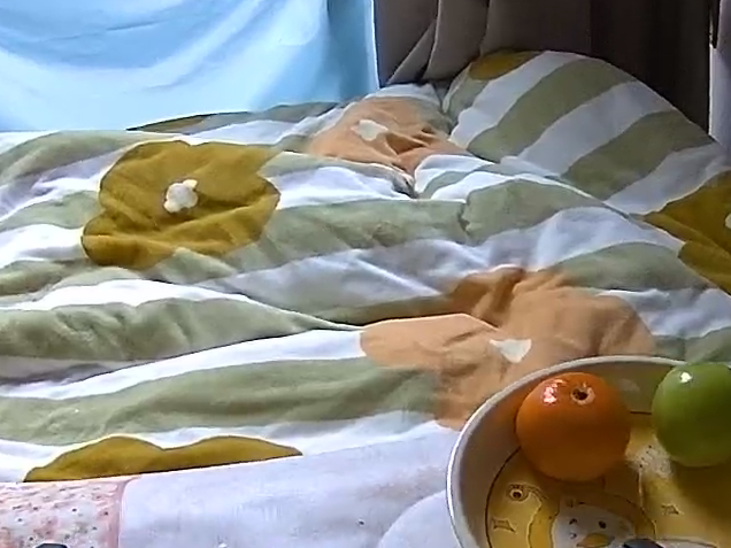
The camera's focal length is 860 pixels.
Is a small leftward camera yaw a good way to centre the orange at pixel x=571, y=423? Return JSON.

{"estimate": "no"}

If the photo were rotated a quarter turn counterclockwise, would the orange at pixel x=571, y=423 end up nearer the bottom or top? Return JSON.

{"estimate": "top"}

